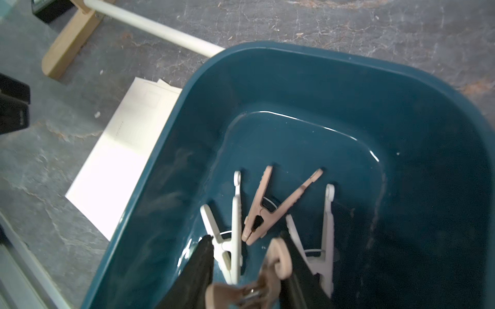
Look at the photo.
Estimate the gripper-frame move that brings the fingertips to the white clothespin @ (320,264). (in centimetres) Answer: right: 5.3 cm / down: 3.4 cm / forward: 1.3 cm
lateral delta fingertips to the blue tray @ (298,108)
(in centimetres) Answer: right: 4.8 cm
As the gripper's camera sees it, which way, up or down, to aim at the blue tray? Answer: up
